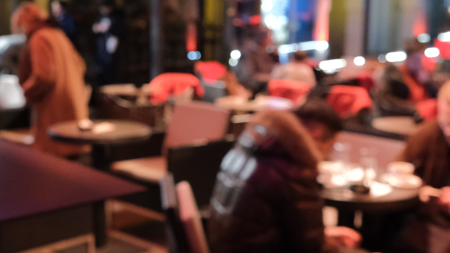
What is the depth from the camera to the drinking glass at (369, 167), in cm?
324.3
